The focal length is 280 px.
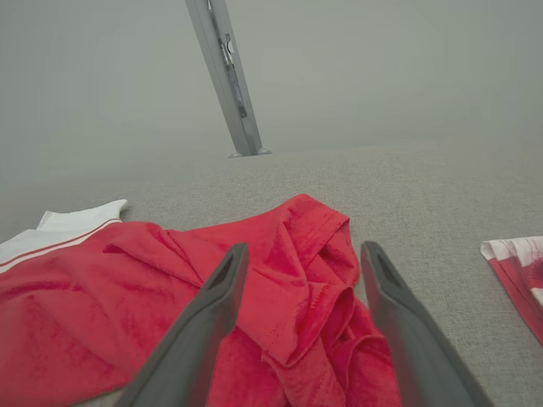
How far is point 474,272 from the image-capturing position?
0.200 metres

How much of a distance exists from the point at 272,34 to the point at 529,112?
583 mm

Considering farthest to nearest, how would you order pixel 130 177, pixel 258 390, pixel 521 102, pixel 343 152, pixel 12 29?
pixel 12 29 → pixel 521 102 → pixel 130 177 → pixel 343 152 → pixel 258 390

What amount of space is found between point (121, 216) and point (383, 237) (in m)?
0.316

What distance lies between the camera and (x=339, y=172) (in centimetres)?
35.9

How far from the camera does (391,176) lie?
0.330m

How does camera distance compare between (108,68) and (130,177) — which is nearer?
(130,177)

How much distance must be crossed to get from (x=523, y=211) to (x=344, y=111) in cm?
48.1

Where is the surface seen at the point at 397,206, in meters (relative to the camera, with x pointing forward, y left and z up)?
(0.279, -0.130, -0.003)

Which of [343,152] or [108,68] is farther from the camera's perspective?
[108,68]

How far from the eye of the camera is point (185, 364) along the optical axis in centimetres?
6.0

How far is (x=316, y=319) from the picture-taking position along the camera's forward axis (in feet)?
0.493

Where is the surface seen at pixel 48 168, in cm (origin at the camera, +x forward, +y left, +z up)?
(93.8, 69.9, 10.9)

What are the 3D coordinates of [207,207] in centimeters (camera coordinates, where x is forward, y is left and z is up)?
(34.6, 7.8, -0.5)

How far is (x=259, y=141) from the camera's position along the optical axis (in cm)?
75.9

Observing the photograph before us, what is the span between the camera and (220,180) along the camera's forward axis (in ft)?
1.315

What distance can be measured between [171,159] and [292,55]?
1.438 feet

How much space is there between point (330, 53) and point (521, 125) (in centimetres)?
46.4

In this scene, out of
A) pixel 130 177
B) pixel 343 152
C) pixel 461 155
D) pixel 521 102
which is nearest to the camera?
pixel 461 155

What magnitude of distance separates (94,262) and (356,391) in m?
0.228

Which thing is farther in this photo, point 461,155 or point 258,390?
point 461,155

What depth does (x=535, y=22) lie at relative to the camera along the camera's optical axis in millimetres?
468

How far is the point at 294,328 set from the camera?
14.2 cm
